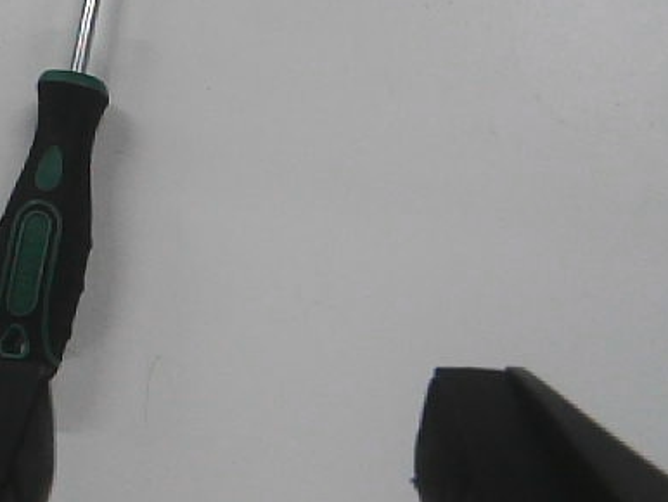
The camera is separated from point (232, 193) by 308 millimetres.
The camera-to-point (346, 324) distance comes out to 306 millimetres.
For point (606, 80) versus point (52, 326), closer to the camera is point (52, 326).
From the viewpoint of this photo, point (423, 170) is 315 millimetres away.
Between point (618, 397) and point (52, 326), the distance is 192 millimetres.
